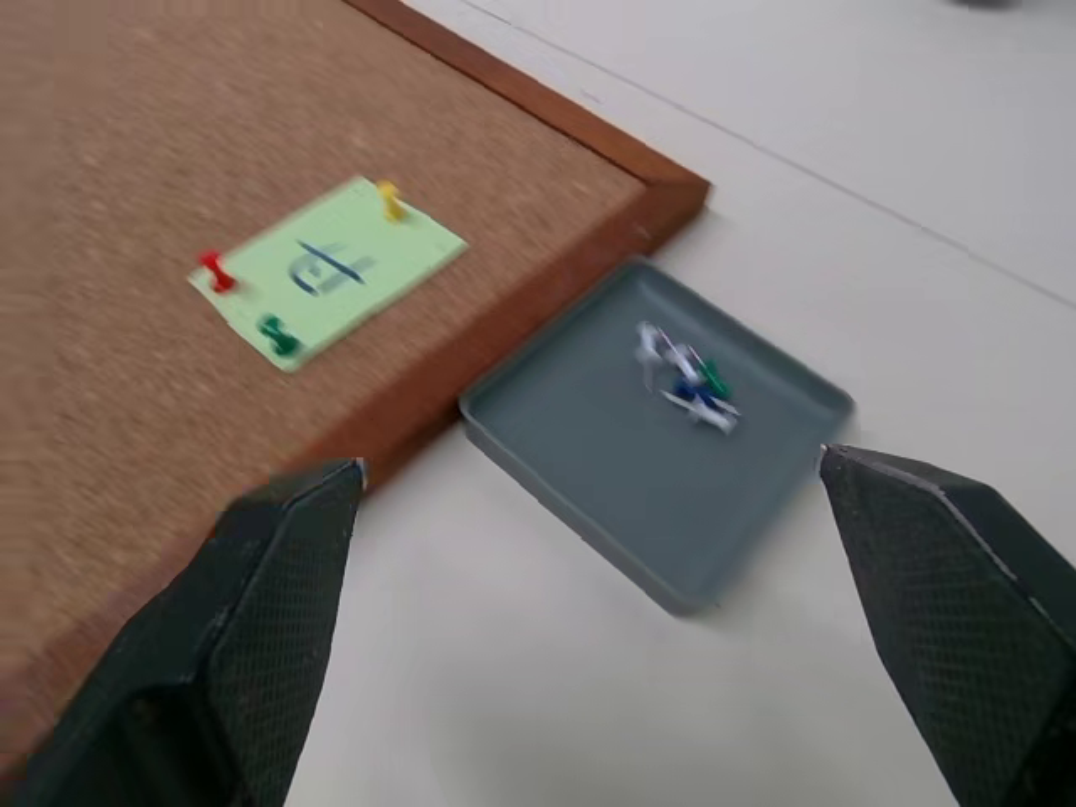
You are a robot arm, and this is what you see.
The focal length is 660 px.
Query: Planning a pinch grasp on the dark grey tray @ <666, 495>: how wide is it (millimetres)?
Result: about 90 millimetres
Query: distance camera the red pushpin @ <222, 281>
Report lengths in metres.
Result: about 0.209 metres
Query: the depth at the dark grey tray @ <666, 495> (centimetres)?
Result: about 19.6 centimetres
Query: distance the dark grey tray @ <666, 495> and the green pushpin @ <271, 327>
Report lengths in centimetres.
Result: about 13.0 centimetres
